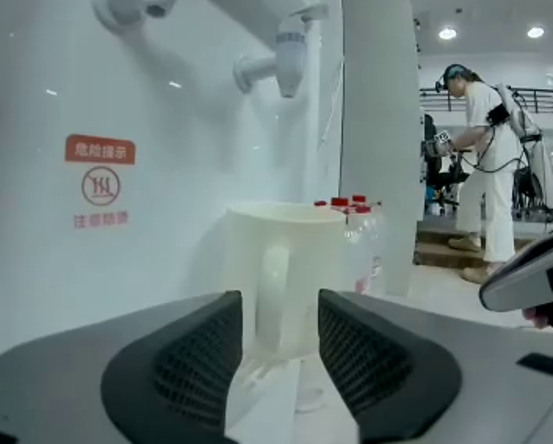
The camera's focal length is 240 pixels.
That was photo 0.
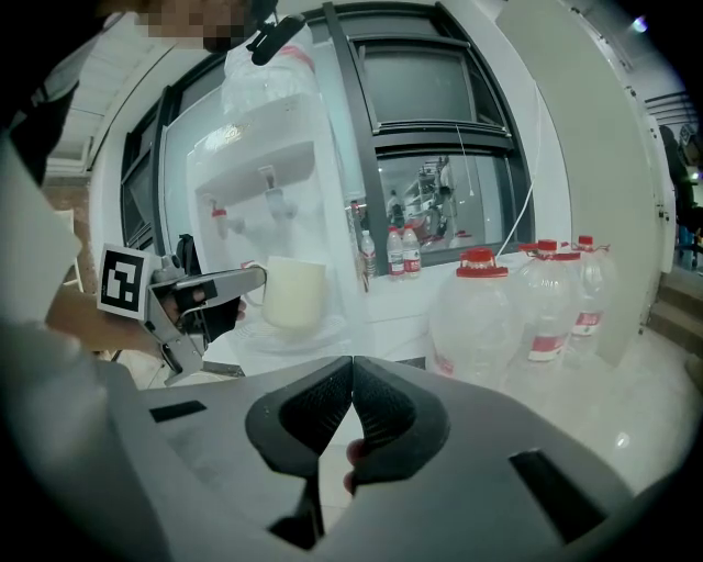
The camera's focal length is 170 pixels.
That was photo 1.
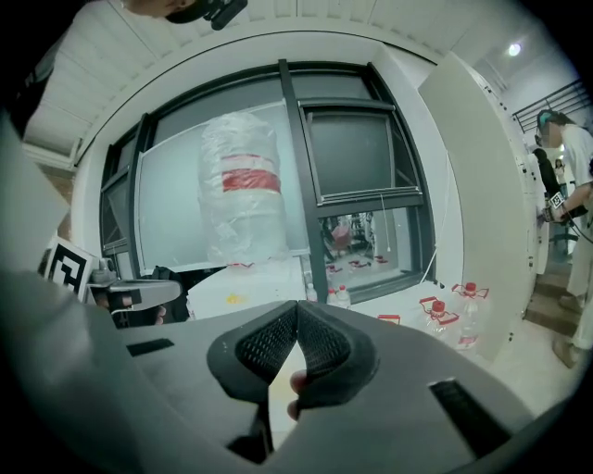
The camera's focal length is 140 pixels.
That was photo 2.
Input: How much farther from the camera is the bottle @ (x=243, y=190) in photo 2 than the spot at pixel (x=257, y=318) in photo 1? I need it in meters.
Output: 0.050 m
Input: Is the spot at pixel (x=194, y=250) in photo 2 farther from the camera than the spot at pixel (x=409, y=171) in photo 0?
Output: Nope
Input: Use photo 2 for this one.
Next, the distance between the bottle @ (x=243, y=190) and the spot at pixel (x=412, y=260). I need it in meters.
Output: 1.465 m
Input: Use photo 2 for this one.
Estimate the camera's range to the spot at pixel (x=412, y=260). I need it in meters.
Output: 1.073 m
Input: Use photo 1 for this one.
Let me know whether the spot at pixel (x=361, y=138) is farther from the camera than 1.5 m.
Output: Nope
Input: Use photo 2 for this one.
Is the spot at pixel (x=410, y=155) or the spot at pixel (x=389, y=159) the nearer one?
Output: The spot at pixel (x=410, y=155)
